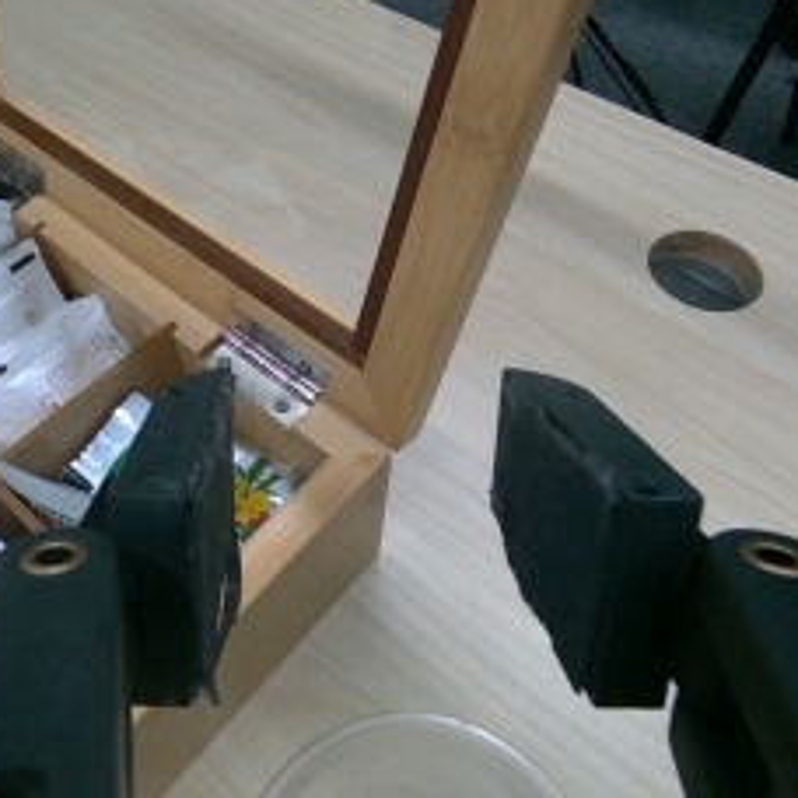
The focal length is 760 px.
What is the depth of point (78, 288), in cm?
26.8
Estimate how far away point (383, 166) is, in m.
0.189
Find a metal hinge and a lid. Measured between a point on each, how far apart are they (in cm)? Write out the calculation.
Metal hinge: at (278, 379), depth ≈ 22.6 cm
Lid: at (302, 127), depth ≈ 19.9 cm
Gap across the image ≈ 6.6 cm
Depth gap = 22.6 - 19.9 = 2.7 cm
Distance = √(gap across the image² + depth gap²) = √(6.6² + 2.7²) = 7.1 cm
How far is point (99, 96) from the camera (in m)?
0.244
